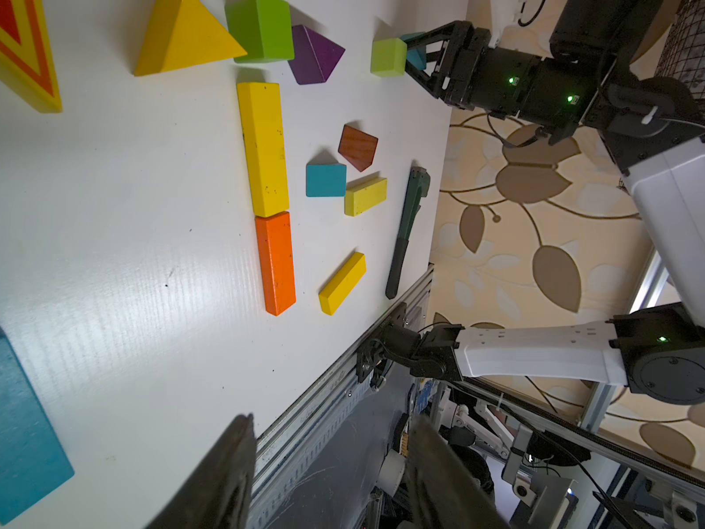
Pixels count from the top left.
**Question:** Estimate the distance from the camera to the surface at <562, 403>.
[A] 76.5 cm
[B] 37.3 cm
**Answer:** [A]

**Question:** From the camera, how far is the surface at <524, 206>?
[A] 68.6 cm
[B] 15.3 cm
[C] 32.4 cm
**Answer:** [A]

**Question:** What's the camera depth reading for the surface at <451, 239>?
[A] 117.0 cm
[B] 260.3 cm
[C] 78.5 cm
[D] 174.5 cm
**Answer:** [C]

